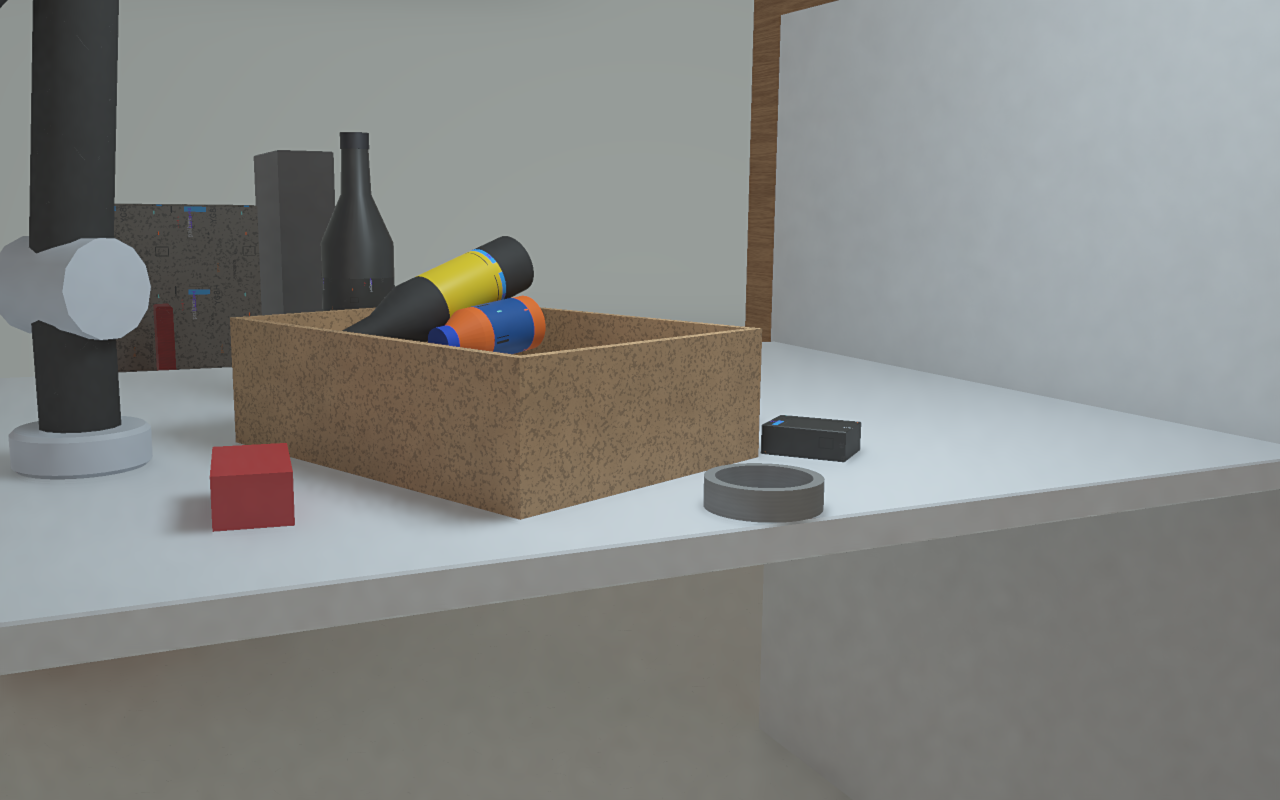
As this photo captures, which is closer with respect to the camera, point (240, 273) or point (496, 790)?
point (496, 790)

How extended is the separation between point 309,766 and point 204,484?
1.174 meters

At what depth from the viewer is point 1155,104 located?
1269 millimetres

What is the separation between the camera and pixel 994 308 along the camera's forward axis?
59.48 inches

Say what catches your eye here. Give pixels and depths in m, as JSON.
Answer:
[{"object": "box", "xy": [811, 438], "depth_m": 1.061}]

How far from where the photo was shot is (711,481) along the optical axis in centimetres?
87.1

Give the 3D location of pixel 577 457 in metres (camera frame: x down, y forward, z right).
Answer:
(0.044, 0.886, -0.048)

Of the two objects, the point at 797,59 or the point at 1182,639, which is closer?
the point at 1182,639

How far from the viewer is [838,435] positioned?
105.0 cm

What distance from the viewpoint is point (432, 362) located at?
35.21 inches

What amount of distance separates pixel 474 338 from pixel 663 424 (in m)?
0.217

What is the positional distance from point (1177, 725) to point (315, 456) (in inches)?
38.72

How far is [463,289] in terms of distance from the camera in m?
1.103

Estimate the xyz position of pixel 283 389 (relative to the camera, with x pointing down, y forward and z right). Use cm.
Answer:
(-0.9, 104.0, -32.2)

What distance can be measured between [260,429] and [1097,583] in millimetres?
974

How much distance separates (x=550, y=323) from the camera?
121.8 cm

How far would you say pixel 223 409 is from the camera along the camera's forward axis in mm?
1280

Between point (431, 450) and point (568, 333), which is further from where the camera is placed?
point (568, 333)
